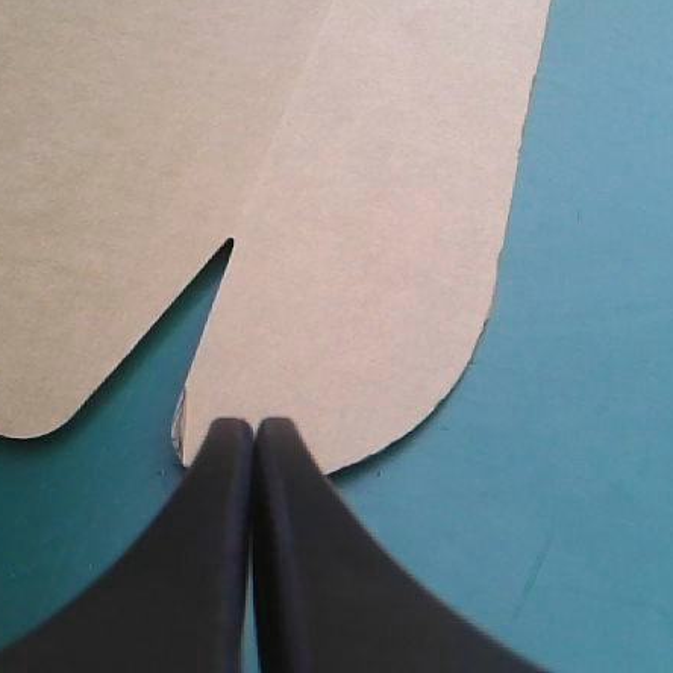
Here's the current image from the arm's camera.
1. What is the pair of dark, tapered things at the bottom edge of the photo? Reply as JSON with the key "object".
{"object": "gripper fingers"}
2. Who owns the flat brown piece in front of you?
Can't tell from the photo.
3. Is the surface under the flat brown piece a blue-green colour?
Yes, it is.
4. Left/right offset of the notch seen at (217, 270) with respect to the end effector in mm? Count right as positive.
-12
